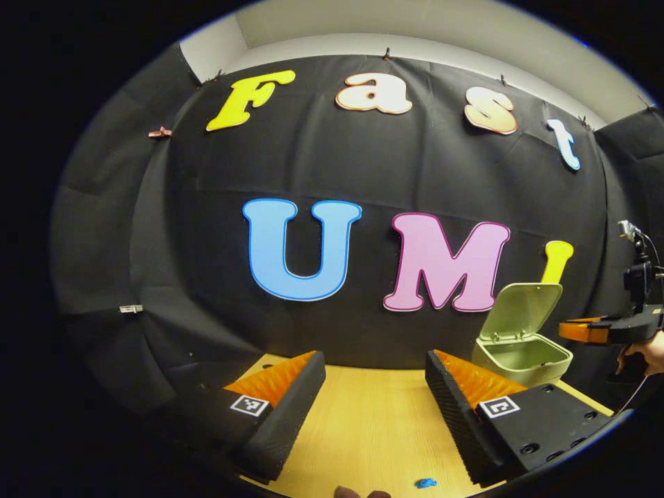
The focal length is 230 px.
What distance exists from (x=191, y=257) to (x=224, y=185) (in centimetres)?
27.0

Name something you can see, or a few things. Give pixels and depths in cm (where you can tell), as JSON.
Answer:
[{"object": "wooden table", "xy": [366, 414], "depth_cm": 43.6}, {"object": "pale green desktop bin", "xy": [523, 354], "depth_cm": 35.7}, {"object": "small blue scrap", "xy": [425, 482]}]

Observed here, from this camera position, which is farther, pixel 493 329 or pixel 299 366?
pixel 493 329

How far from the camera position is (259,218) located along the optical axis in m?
0.56

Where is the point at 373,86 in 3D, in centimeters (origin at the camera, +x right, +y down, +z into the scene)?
(9.3, -57.3, 49.9)

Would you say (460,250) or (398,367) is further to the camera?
(398,367)

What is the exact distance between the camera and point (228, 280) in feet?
1.98

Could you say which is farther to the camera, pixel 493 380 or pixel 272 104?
pixel 272 104

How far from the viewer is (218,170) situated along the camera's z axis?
57.1 cm

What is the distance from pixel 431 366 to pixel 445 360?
10 millimetres

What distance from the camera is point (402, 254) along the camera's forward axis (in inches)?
21.28

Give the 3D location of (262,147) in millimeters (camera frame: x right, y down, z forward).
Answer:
(-211, -323, 551)

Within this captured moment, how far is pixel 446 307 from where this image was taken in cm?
55.7

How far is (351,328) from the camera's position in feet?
2.01

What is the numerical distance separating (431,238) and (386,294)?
0.21 m

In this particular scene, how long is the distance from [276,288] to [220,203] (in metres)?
0.32

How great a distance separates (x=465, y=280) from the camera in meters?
0.53

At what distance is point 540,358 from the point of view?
0.29 meters
